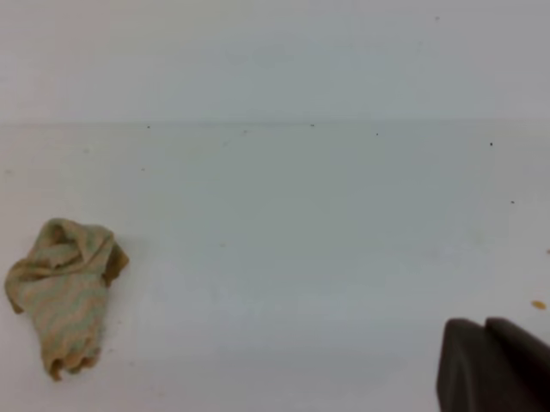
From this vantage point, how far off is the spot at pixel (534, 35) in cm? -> 42.4 centimeters.
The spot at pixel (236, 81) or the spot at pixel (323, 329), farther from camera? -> The spot at pixel (236, 81).
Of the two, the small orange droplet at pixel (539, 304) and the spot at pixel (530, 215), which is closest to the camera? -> The small orange droplet at pixel (539, 304).
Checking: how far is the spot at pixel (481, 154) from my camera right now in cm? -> 45.3 centimeters.
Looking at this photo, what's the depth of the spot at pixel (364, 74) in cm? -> 45.3 centimeters.
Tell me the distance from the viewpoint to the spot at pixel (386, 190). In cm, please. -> 43.5 centimeters.
